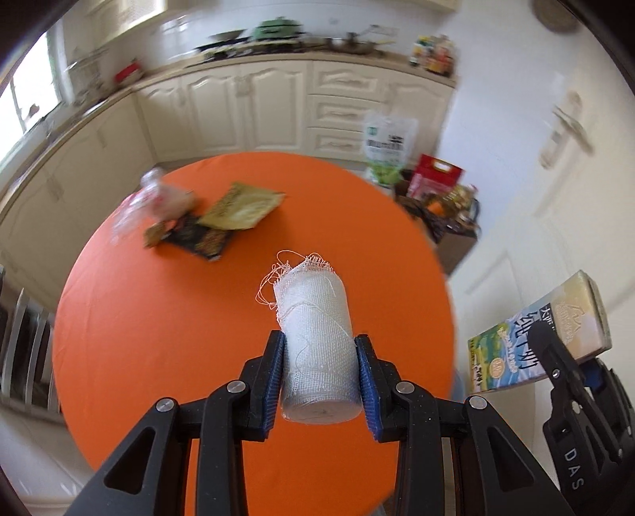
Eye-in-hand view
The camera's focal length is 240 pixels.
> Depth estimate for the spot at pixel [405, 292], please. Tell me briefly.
The camera is 1.1 feet from the spot at pixel [405, 292].
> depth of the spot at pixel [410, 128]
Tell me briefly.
Its depth is about 4.3 feet.
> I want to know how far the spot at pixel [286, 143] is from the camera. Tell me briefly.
5.1 feet, roughly.
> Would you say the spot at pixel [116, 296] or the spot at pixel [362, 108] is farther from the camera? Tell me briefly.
My answer is the spot at pixel [362, 108].
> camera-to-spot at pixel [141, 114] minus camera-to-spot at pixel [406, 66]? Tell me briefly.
Just about 0.6 feet.
